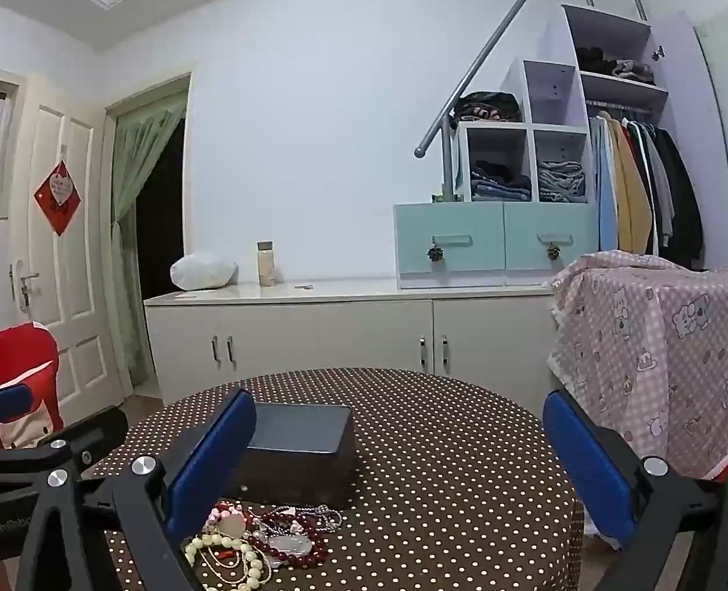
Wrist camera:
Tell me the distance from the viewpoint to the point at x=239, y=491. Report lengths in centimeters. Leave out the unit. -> 29.5
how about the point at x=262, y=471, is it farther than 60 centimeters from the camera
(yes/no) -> no
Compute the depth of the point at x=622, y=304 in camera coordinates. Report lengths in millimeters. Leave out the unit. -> 728
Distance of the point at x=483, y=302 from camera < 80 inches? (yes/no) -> yes
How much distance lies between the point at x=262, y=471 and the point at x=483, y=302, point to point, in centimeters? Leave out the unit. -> 93.5
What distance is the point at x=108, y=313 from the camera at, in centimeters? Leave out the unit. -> 195.2
